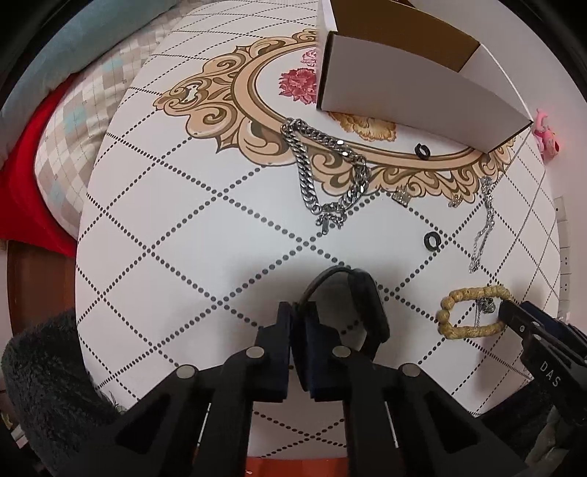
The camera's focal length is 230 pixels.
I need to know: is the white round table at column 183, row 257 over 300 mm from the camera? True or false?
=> false
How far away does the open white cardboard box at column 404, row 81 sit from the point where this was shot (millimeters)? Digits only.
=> 99
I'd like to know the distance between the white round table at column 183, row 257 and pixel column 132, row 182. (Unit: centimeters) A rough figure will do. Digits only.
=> 8
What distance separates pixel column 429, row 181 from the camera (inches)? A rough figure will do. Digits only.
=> 5
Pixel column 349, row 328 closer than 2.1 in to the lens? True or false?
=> false
